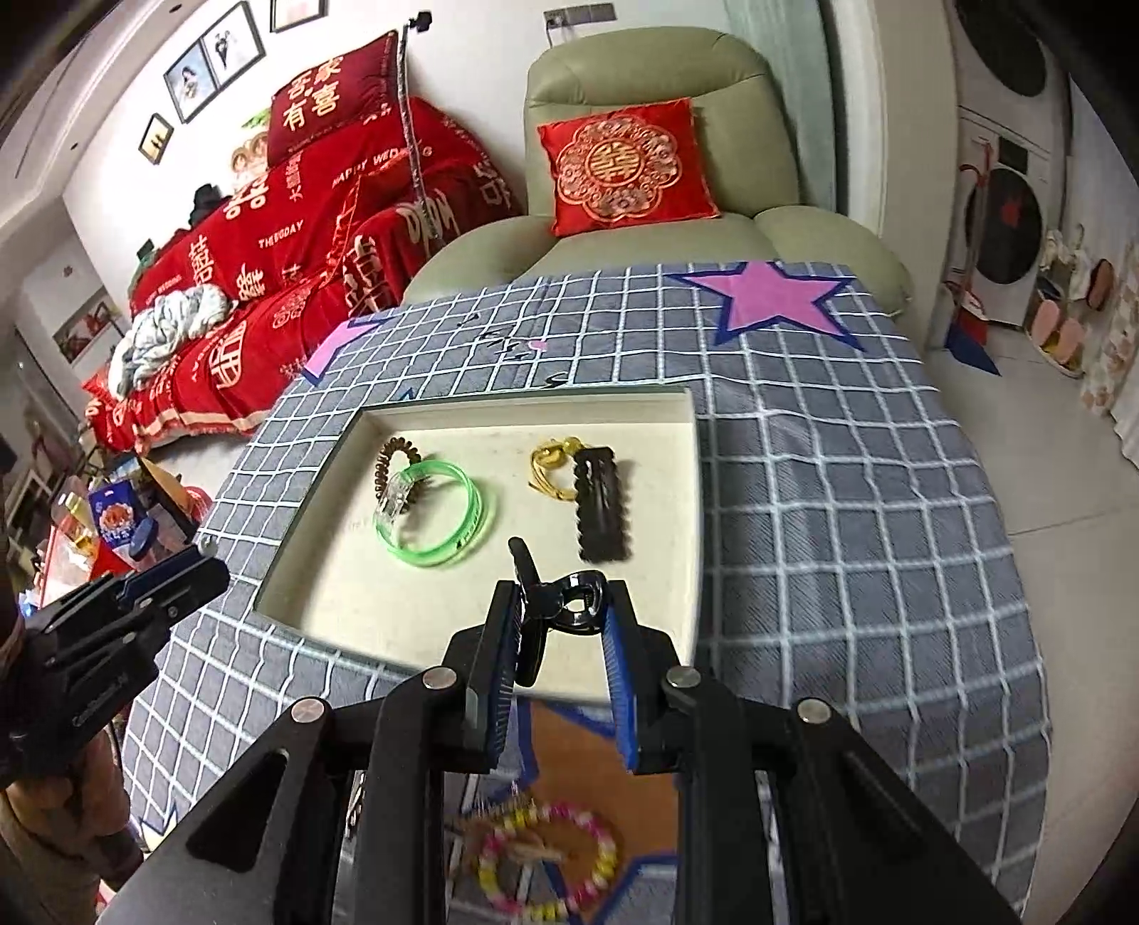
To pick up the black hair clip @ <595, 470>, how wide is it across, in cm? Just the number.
2.9
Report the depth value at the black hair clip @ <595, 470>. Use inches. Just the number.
11.2
